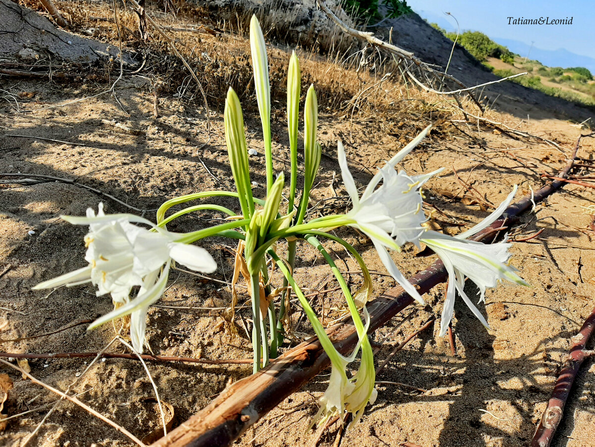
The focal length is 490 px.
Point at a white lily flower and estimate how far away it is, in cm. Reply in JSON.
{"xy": [129, 264], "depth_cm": 35.2}
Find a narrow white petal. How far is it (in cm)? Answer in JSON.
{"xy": [139, 300], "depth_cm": 33.6}
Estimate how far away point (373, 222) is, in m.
0.361
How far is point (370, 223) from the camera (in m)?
0.362
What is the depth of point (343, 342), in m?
0.490
